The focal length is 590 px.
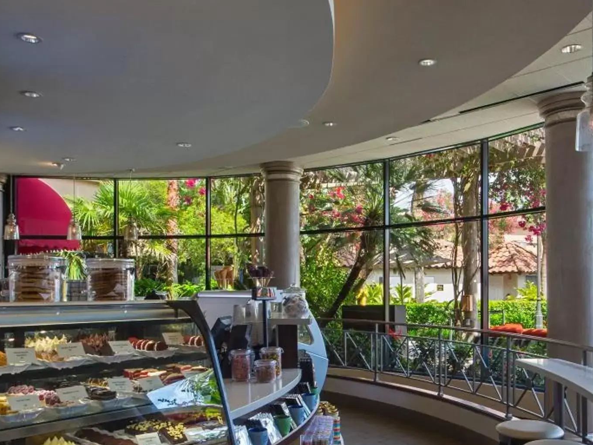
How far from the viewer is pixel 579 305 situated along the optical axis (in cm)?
547

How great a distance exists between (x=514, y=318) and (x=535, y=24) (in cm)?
443

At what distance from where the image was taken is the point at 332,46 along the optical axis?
376cm

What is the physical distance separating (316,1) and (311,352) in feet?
7.32

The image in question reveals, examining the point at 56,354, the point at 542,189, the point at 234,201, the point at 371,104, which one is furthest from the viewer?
the point at 234,201

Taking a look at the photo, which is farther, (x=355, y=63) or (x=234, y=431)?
(x=355, y=63)

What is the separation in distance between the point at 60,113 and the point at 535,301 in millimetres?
5578

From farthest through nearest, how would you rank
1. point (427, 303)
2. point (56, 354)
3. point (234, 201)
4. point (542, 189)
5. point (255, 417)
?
point (234, 201)
point (427, 303)
point (542, 189)
point (255, 417)
point (56, 354)

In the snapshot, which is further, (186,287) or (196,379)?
(186,287)

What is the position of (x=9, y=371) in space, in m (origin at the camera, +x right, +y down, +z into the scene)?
(-0.99, 0.52, 2.04)

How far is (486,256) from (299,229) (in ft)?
9.82

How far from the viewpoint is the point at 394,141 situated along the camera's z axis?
24.4 ft

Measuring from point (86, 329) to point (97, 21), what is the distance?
1887 millimetres

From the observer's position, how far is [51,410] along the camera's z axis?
7.02 ft

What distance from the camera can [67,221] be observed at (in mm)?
10288

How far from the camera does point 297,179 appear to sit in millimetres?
8829

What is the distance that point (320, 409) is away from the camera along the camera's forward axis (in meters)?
4.62

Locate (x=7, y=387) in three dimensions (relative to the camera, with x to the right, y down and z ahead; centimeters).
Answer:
(-104, 60, 213)

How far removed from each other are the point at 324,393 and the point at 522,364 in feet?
14.3

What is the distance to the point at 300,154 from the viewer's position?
7899 millimetres

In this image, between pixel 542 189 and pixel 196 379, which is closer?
pixel 196 379

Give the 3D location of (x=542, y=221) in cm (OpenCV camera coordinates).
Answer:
(289, 1, 684)

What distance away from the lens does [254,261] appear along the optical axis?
9732 millimetres
